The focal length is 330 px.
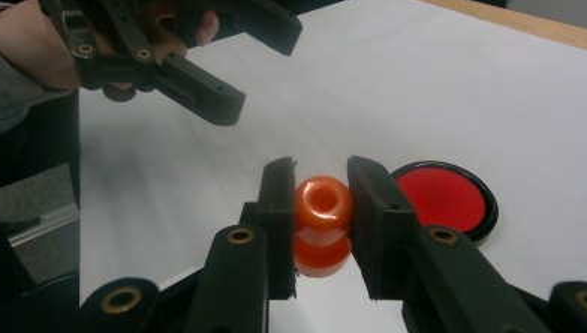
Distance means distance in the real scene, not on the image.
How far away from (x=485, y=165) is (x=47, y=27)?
293mm

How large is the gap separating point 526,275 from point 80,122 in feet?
1.358

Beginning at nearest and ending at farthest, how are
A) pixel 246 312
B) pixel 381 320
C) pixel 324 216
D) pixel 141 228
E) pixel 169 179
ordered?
pixel 246 312
pixel 324 216
pixel 381 320
pixel 141 228
pixel 169 179

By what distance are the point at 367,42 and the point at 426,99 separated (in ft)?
0.464

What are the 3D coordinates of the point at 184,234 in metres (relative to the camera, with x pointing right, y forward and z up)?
(-0.076, 0.226, -0.048)

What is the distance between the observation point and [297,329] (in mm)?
170

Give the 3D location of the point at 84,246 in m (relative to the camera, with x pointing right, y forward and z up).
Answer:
(-0.148, 0.228, -0.057)

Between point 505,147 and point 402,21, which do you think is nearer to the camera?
point 505,147

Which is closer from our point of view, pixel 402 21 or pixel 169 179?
pixel 169 179

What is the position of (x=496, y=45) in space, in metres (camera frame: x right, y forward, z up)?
(0.228, 0.363, 0.135)

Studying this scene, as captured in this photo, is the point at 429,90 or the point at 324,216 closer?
the point at 324,216

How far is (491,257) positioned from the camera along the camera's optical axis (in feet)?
0.604

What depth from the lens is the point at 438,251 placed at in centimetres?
6.5

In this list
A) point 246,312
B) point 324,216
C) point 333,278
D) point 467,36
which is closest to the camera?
point 246,312

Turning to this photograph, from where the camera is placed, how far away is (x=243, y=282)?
0.183 feet

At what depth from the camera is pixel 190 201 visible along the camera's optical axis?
0.248 meters

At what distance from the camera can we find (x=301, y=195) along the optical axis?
84mm

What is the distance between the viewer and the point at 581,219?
0.194 metres

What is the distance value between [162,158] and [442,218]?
23.1cm

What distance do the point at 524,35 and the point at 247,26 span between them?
348 mm

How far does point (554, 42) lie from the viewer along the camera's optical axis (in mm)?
351

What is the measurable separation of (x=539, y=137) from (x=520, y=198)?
72mm

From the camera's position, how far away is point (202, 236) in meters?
0.223
